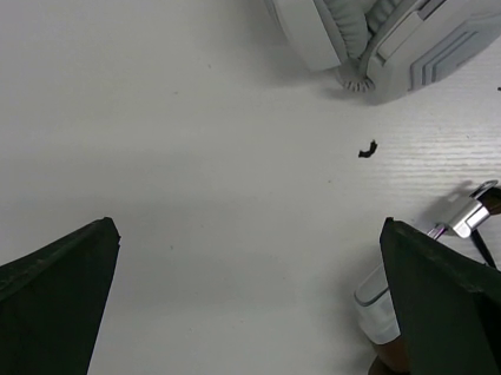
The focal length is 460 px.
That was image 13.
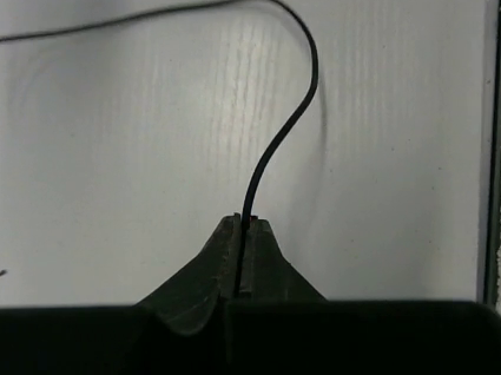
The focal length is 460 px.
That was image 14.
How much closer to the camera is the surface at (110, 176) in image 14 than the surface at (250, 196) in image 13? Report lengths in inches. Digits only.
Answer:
4.8
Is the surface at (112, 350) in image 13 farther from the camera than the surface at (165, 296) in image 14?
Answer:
yes
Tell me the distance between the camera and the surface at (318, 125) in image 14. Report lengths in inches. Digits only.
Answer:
8.7
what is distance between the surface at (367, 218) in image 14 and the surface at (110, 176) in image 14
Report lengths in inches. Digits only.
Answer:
5.0
